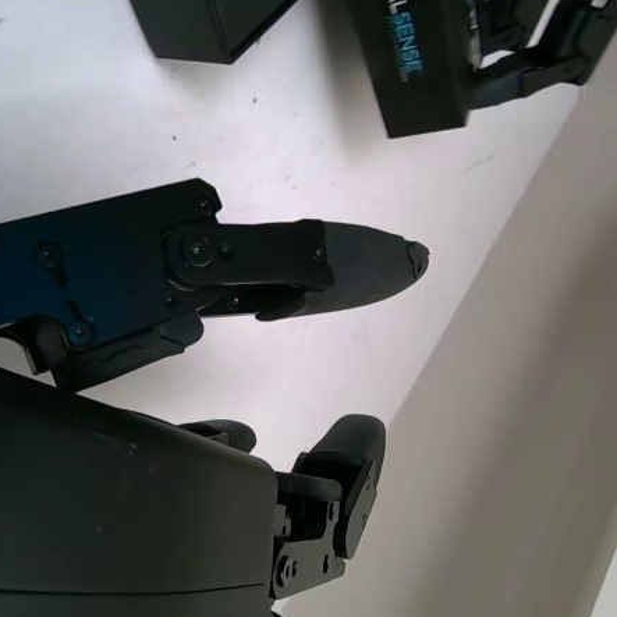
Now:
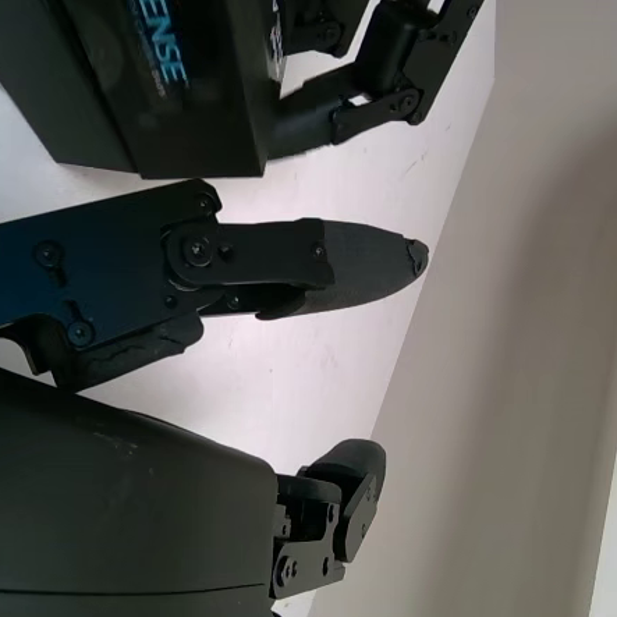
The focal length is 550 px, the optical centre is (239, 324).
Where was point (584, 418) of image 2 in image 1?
[610, 453]
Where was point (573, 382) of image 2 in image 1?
[604, 415]
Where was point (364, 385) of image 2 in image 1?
[392, 373]
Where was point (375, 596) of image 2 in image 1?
[366, 589]
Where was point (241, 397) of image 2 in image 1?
[274, 345]
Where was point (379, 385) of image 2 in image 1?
[407, 378]
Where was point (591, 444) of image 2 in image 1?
[612, 480]
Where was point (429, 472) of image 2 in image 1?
[441, 479]
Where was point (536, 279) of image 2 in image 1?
[585, 307]
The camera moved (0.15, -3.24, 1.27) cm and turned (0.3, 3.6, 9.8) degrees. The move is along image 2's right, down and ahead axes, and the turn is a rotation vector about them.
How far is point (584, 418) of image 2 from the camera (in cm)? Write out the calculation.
Same point in image 1: (610, 453)
Lens distortion: small
Corrected for the turn = (610, 453) rotated by (-0.3, -3.6, -9.8) degrees = (578, 391)
Shift in y = 391 − 418 = -27 px
Pixels from centre = 391 − 324 = 67 px
Depth = (focal length × move down − pixels from centre × move ahead) ÷ shift = (550 × (-3.24) − 67 × 1.27) ÷ (-27) = (-1782 − 85.09) ÷ (-27) = -1867.09 ÷ (-27) = 69.2 cm
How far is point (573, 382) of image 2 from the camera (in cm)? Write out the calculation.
Same point in image 1: (604, 415)
Lens distortion: small
Corrected for the turn = (604, 415) rotated by (-0.3, -3.6, -9.8) degrees = (566, 356)
Shift in y = 356 − 382 = -26 px
Pixels from centre = 356 − 324 = 32 px
Depth = (focal length × move down − pixels from centre × move ahead) ÷ shift = (550 × (-3.24) − 32 × 1.27) ÷ (-26) = (-1782 − 40.64) ÷ (-26) = -1822.64 ÷ (-26) = 70.1 cm
